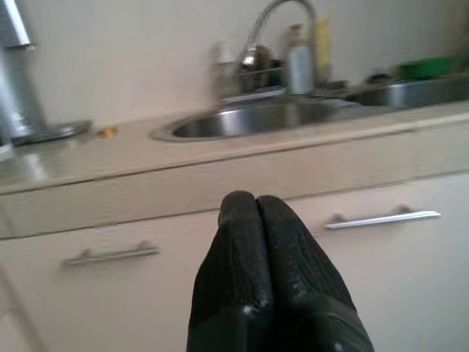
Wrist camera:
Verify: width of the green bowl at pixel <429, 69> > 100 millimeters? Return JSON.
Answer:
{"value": false}
